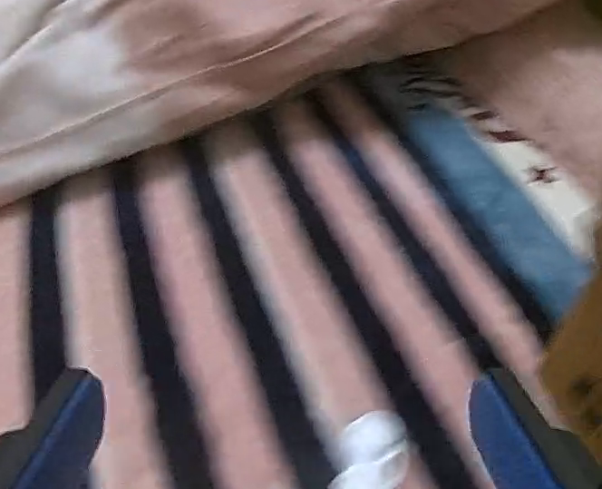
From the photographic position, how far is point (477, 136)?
1.788ft

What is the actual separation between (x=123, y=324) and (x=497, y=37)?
0.500 meters

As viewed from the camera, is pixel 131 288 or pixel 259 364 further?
pixel 131 288

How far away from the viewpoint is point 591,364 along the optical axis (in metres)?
0.284

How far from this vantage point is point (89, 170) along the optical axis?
45.4 cm

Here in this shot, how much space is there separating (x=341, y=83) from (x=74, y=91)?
30.5 cm

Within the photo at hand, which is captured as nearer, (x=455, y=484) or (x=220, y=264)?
(x=455, y=484)

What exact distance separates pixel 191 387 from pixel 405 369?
0.437ft

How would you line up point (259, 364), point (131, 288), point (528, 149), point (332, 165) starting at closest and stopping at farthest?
1. point (259, 364)
2. point (131, 288)
3. point (332, 165)
4. point (528, 149)

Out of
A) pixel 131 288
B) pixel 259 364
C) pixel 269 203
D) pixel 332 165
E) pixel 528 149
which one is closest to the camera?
pixel 259 364

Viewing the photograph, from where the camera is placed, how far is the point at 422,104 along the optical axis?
0.578m

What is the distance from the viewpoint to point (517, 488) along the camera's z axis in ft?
0.294

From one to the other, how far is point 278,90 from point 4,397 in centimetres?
33.1

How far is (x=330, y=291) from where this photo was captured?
384 millimetres

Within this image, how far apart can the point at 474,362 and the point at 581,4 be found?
0.570 metres

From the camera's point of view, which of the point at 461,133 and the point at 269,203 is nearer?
the point at 269,203

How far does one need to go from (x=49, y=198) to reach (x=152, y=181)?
88 millimetres

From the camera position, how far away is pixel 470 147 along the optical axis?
0.530 meters

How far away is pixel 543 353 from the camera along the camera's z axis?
358 millimetres

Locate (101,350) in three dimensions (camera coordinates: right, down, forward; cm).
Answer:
(-12.4, 6.7, 32.8)

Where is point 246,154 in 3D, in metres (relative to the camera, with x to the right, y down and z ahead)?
(-0.049, -0.080, 0.489)

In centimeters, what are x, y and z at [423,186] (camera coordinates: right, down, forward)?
(10.8, -5.0, 48.0)

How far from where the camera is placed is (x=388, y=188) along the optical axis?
0.474 m
